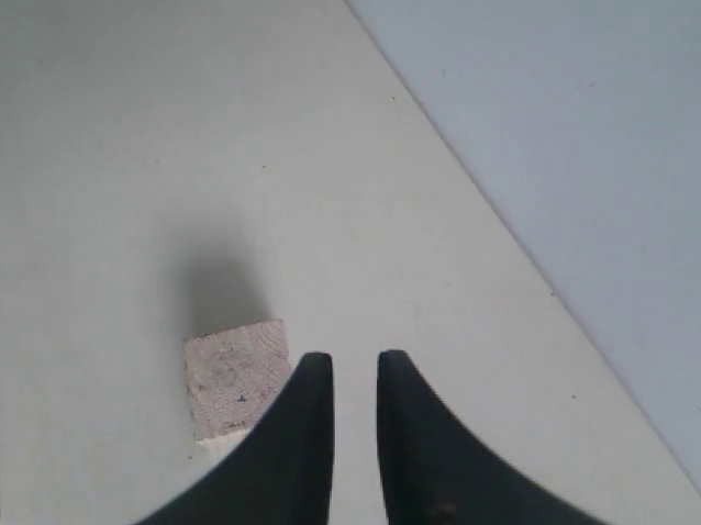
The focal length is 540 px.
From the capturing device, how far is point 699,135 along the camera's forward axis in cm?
21.9

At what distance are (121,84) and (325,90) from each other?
148 millimetres

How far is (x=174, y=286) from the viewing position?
335mm

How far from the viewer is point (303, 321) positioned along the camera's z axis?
335 mm

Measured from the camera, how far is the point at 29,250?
13.15 inches

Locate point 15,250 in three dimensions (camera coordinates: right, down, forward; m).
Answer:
(-0.204, -0.007, 0.333)

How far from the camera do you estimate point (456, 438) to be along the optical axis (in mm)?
82

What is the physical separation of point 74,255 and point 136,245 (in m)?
0.04

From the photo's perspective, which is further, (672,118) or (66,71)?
(66,71)

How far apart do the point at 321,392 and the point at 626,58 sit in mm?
215

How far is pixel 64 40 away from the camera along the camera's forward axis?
0.40 metres

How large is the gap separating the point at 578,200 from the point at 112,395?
0.917 feet

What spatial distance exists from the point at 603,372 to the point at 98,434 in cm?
29.7

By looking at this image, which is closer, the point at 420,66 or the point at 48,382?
the point at 48,382

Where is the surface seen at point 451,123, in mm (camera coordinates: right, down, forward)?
(71, -98, 381)

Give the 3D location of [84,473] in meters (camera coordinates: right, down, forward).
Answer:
(-0.139, 0.110, 0.289)

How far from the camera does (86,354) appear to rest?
31.3cm

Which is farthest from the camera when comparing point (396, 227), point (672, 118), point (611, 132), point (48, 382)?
point (396, 227)

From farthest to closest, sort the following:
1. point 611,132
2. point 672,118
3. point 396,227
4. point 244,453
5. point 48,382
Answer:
point 396,227 → point 48,382 → point 611,132 → point 672,118 → point 244,453

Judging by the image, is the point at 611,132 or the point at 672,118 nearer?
the point at 672,118

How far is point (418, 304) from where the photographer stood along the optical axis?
347 millimetres

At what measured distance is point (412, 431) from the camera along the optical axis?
8.4 centimetres

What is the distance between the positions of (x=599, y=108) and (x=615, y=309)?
11.9 cm
